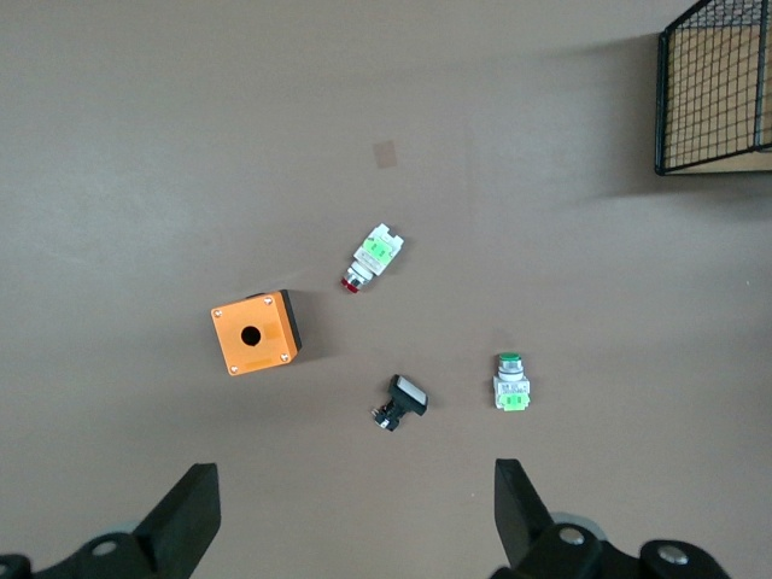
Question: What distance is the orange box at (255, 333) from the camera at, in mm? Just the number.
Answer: 514

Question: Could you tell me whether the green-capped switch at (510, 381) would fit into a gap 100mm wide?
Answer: Yes

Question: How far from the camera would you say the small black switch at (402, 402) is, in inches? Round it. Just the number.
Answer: 21

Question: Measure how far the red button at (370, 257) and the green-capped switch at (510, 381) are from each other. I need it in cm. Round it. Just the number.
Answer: 22

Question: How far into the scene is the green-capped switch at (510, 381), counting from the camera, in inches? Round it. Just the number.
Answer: 21

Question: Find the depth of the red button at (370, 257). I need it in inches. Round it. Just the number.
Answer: 21

